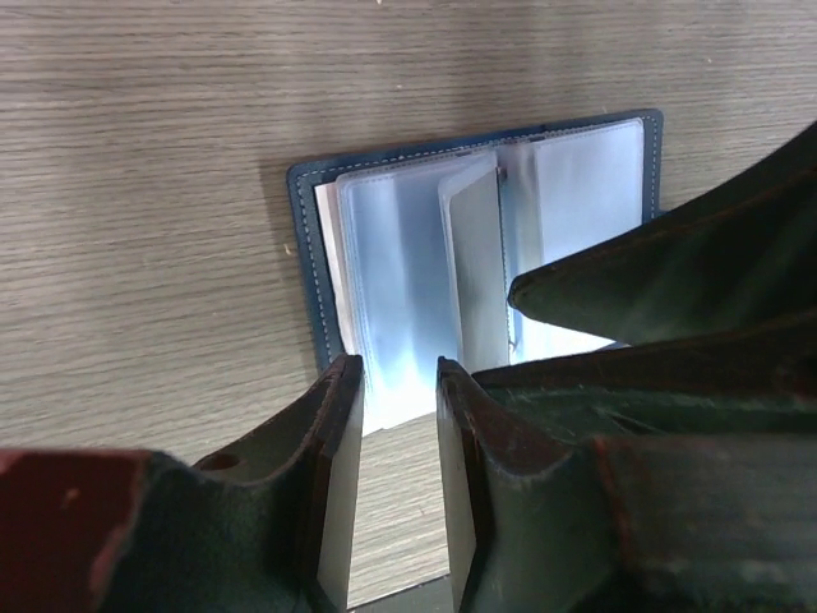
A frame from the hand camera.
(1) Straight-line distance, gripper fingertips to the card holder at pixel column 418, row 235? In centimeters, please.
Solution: 5.3
